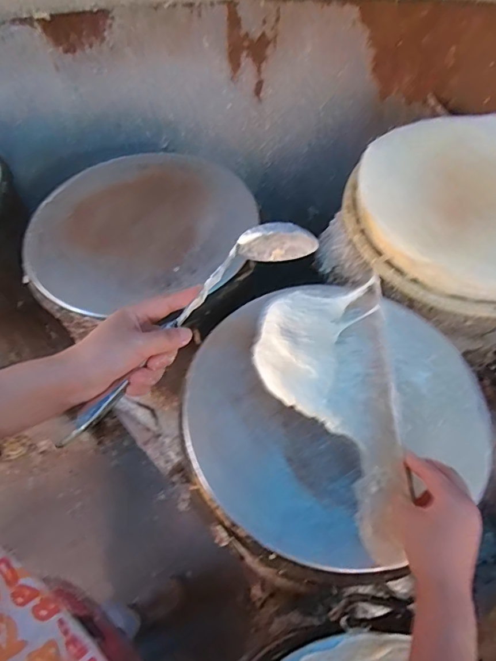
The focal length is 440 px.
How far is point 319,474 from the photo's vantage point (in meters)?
0.50

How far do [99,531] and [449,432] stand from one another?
1.15 m

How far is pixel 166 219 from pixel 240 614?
103.7 centimetres

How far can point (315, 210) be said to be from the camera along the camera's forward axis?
1.18 metres

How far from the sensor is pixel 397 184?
0.71m

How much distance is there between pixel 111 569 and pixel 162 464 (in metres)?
0.47

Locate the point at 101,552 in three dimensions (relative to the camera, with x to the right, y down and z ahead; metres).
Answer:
(-0.427, 0.647, 1.278)

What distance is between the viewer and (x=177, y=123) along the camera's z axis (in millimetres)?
1031

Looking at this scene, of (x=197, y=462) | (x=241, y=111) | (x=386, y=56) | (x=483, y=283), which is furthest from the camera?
(x=241, y=111)

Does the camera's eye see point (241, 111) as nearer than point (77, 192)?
No

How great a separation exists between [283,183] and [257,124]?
0.17m

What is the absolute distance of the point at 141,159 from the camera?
0.81 metres

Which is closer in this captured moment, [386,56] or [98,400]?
[98,400]

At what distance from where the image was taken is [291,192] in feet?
3.83

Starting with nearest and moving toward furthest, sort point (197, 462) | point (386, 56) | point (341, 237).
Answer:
1. point (197, 462)
2. point (341, 237)
3. point (386, 56)

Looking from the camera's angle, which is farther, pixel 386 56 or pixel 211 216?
pixel 386 56

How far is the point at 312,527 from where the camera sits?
0.48m

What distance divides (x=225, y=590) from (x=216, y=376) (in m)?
0.88

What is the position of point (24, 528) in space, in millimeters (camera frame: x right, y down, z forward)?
(-679, 602, 1331)

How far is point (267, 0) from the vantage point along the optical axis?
842mm

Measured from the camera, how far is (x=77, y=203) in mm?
753

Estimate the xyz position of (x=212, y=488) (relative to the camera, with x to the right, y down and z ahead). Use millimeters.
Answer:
(-40, 181, 501)

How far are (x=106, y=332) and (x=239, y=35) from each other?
0.79 meters
